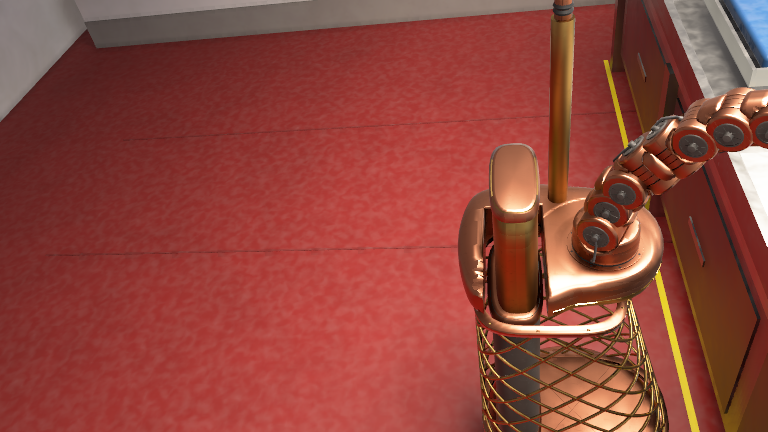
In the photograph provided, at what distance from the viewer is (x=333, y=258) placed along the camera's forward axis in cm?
311.7

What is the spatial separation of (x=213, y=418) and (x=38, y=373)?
88.9cm

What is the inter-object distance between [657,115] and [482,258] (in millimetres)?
1627

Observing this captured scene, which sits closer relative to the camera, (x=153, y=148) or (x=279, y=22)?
(x=153, y=148)

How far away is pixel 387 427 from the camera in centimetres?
242.7

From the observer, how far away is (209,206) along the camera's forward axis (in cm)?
354.9

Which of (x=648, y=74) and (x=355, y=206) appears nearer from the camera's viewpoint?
(x=648, y=74)

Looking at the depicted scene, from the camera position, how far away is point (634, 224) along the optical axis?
5.170 feet

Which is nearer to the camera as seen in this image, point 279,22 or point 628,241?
point 628,241

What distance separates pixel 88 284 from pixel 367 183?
1463 mm

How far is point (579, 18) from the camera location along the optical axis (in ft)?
14.593

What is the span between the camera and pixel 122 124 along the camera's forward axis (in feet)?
14.186

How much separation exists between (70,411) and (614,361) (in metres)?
2.115

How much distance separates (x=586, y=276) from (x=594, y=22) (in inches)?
128.55

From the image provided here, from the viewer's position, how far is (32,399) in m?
2.769

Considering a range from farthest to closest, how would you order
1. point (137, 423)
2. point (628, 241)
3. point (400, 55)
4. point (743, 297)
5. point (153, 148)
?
point (400, 55) > point (153, 148) > point (137, 423) > point (743, 297) > point (628, 241)

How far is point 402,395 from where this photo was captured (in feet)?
8.258

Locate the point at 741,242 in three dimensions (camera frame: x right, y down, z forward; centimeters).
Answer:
(95.8, 7.1, 178.6)

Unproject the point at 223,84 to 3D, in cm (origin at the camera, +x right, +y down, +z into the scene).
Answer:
(-108.8, -89.1, 451.6)

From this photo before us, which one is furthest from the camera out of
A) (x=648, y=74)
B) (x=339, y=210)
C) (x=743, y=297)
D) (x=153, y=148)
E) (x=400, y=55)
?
(x=400, y=55)

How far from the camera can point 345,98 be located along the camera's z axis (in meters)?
4.147

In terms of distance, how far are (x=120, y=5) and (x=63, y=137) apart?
1.270 meters

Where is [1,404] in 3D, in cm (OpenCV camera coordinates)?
(-159.3, 78.5, 277.4)
